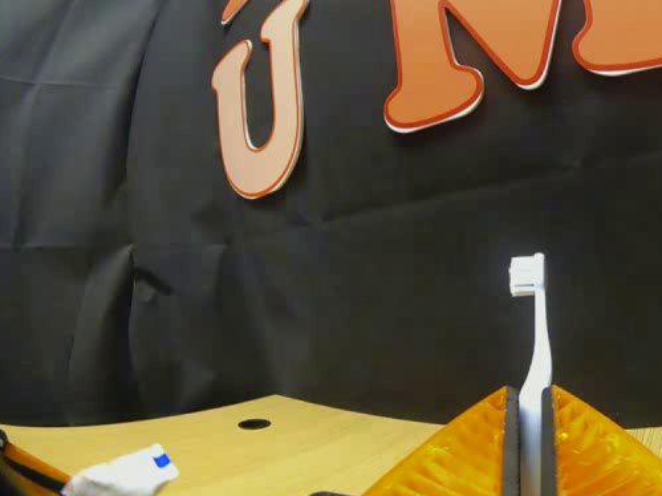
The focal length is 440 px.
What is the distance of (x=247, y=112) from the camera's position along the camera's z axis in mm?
645

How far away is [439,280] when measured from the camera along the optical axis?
1.414 ft

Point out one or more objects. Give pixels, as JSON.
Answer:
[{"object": "white toothbrush", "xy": [541, 349]}, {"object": "toothpaste tube", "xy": [121, 486]}]

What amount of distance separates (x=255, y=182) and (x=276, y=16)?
284mm

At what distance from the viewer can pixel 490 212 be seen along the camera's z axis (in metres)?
0.370

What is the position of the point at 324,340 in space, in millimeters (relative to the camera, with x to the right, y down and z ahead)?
(-16, 143, 590)

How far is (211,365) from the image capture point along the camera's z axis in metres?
0.783

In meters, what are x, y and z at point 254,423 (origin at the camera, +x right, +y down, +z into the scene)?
(-0.141, 0.286, 0.585)

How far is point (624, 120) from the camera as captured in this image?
0.259 meters

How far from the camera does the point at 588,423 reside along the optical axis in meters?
0.099

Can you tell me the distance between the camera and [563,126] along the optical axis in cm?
29.9

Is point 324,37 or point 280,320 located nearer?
point 324,37

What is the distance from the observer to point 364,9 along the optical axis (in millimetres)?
433

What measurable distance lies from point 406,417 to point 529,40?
50.9 centimetres

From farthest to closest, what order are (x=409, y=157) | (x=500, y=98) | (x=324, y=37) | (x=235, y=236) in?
(x=235, y=236)
(x=324, y=37)
(x=409, y=157)
(x=500, y=98)

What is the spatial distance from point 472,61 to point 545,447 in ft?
1.210

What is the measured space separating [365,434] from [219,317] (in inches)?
15.92

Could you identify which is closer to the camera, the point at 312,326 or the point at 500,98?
the point at 500,98
